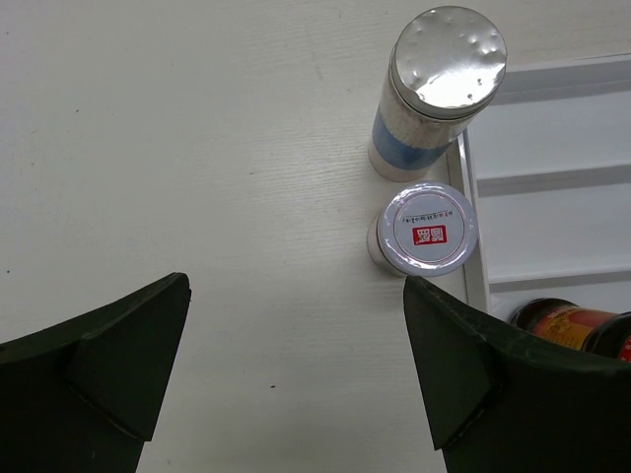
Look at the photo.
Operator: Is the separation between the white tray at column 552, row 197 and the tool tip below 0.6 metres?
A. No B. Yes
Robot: B
